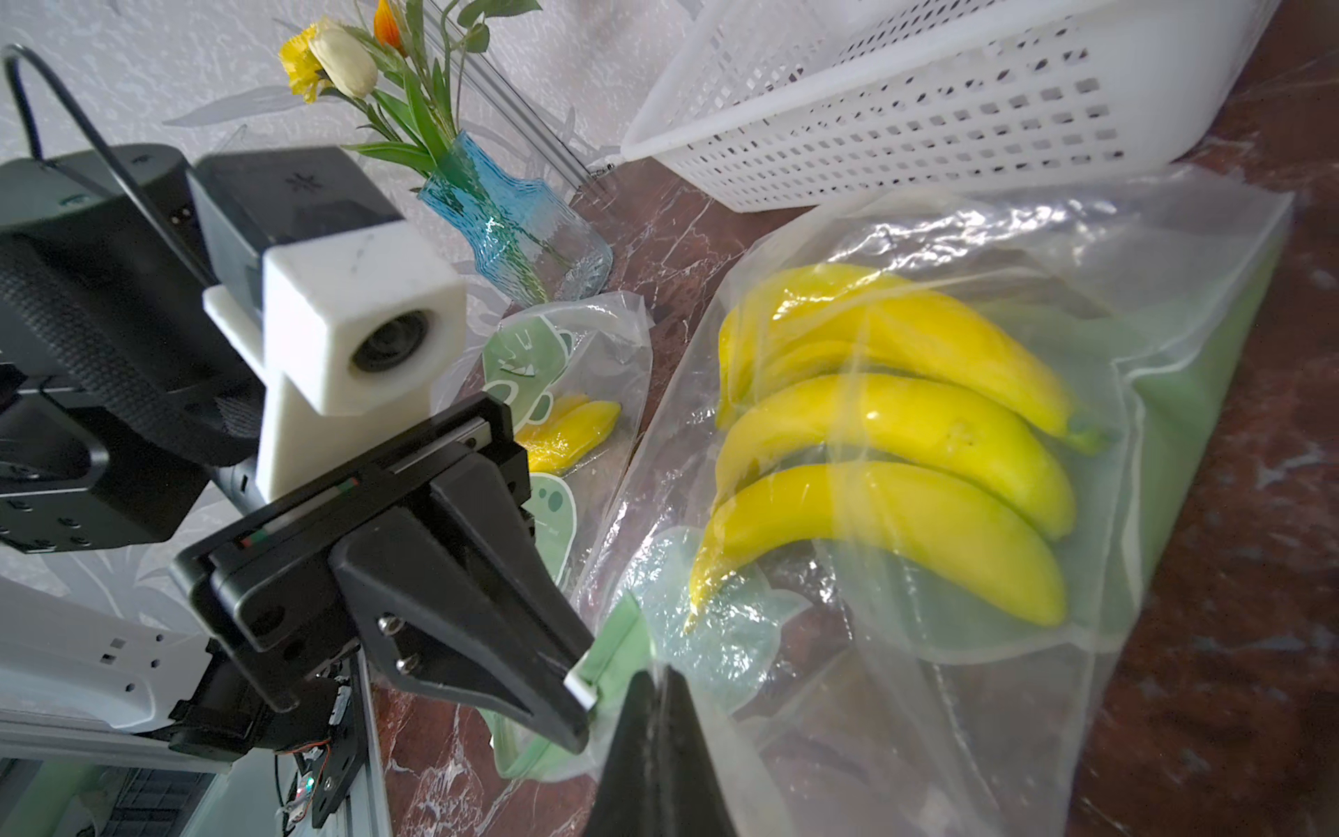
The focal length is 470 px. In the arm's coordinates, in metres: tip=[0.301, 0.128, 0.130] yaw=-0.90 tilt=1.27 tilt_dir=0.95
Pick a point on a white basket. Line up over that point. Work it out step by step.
White basket: at (811, 100)
Going straight down, the gripper lands at: (891, 761)
Offset right in the picture ≈ 0.071 m (as if seen from straight overhead; perspective puts the point's pixel left of the landing spot)
Offset up in the picture ≈ 0.217 m
Picture right, in the arm's axes = (cos(yaw), sin(yaw)) = (cos(-0.90), sin(-0.90)) = (0.622, -0.783)
Picture up, in the arm's axes = (-sin(yaw), cos(yaw)) = (0.783, 0.622)
Move = offset right × picture right + offset up × picture up = 0.071 × (0.622, -0.783) + 0.217 × (0.783, 0.622) = (0.214, 0.079) m
New position = tip + move = (0.301, 0.128) + (0.214, 0.079) = (0.515, 0.207) m
Distance to move = √(0.214² + 0.079²) = 0.228 m
Lined up before moving (within 0.02 m)? 0.228 ≥ 0.02, so no
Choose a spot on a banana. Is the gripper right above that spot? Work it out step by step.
Banana: at (918, 420)
Going straight down, the gripper lands at: (891, 761)
Offset right in the picture ≈ 0.054 m
Offset up in the picture ≈ 0.090 m
Picture right, in the arm's axes = (cos(yaw), sin(yaw)) = (cos(-0.90), sin(-0.90)) = (0.622, -0.783)
Picture up, in the arm's axes = (-sin(yaw), cos(yaw)) = (0.783, 0.622)
Move = offset right × picture right + offset up × picture up = 0.054 × (0.622, -0.783) + 0.090 × (0.783, 0.622) = (0.104, 0.014) m
New position = tip + move = (0.301, 0.128) + (0.104, 0.014) = (0.405, 0.142) m
Distance to move = √(0.104² + 0.014²) = 0.105 m
Lined up (within 0.02 m)? 0.105 ≥ 0.02, so no
